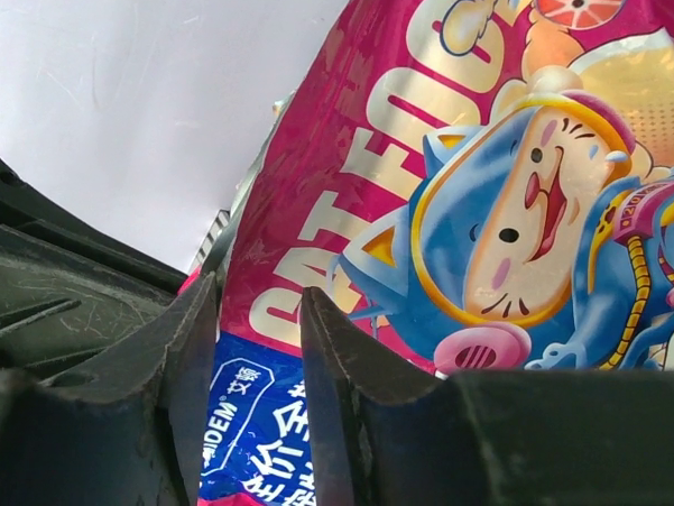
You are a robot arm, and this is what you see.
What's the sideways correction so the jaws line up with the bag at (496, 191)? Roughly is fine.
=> Right 7 cm.
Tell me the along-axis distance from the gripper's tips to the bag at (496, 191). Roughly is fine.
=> 3 cm.
